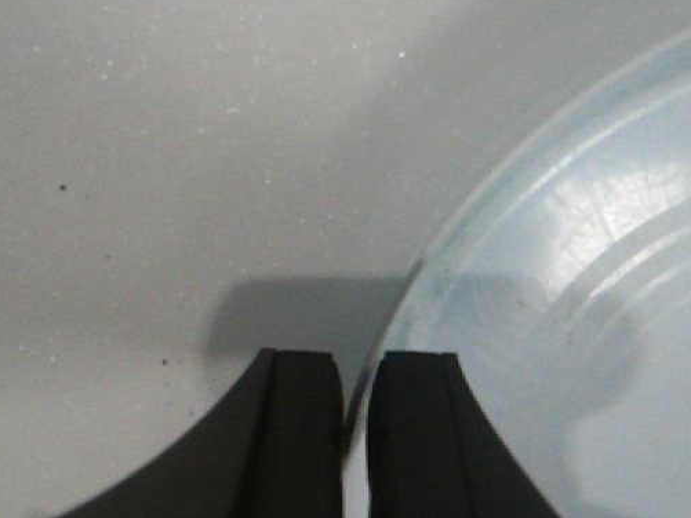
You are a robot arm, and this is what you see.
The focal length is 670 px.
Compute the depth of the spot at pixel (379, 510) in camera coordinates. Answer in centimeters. 7.7 centimeters
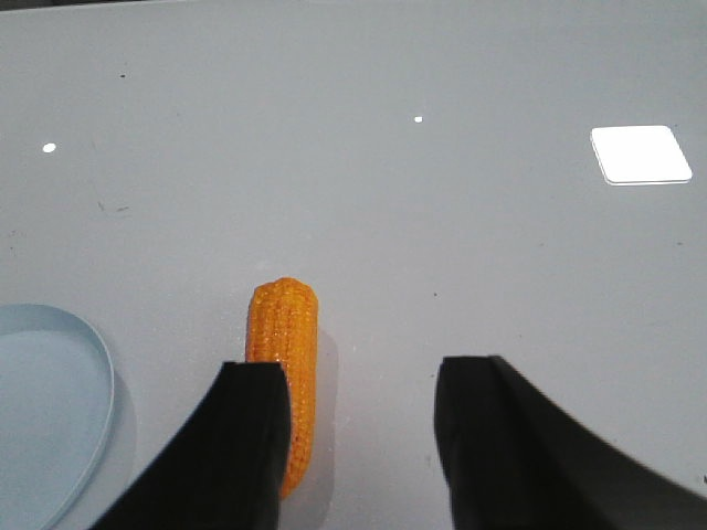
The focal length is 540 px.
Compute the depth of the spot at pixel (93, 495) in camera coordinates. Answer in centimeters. 32.3 centimeters
